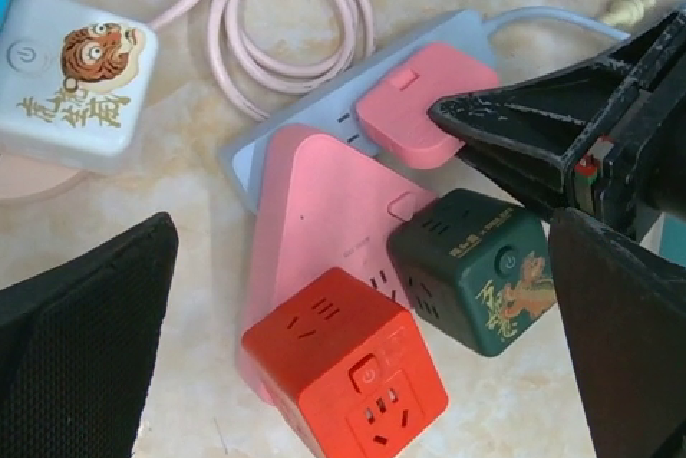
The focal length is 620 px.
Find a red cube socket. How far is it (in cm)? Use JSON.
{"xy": [348, 374], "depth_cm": 24.4}
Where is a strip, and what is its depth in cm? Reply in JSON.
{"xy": [253, 161], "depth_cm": 31.6}
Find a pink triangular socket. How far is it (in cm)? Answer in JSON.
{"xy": [322, 216], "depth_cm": 29.9}
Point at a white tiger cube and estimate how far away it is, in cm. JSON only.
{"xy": [71, 79], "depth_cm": 23.3}
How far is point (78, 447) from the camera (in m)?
0.095
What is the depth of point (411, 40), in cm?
35.3
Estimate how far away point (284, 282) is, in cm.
29.2
